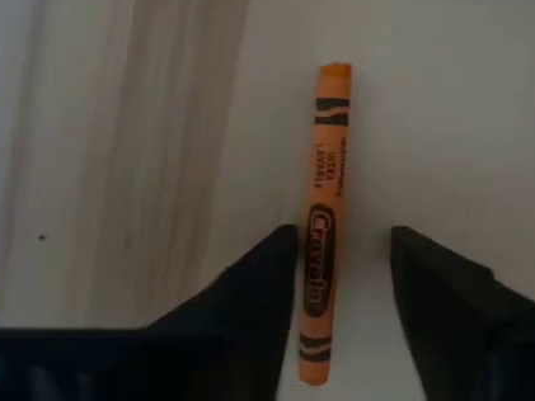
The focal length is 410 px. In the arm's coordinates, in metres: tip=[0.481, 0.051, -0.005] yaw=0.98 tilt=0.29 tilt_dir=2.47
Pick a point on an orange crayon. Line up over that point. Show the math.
Orange crayon: at (323, 230)
Where the gripper would land: (351, 248)
Error right in the image ≈ -0.008 m
Error up in the image ≈ 0.008 m
Image right, in the arm's axes = (cos(yaw), sin(yaw)) = (cos(0.98), sin(0.98)) = (0.557, 0.830)
Image up, in the arm's axes = (-sin(yaw), cos(yaw)) = (-0.830, 0.557)
Move = error right × image right + error up × image up = -0.008 × (0.557, 0.830) + 0.008 × (-0.830, 0.557) = (-0.011, -0.002) m
New position = tip + move = (0.481, 0.051) + (-0.011, -0.002) = (0.470, 0.049) m
Length of the move = √((-0.011)² + (-0.002)²) = 0.011 m
Lined up before the move (within 0.02 m)? 0.011 < 0.02, so yes
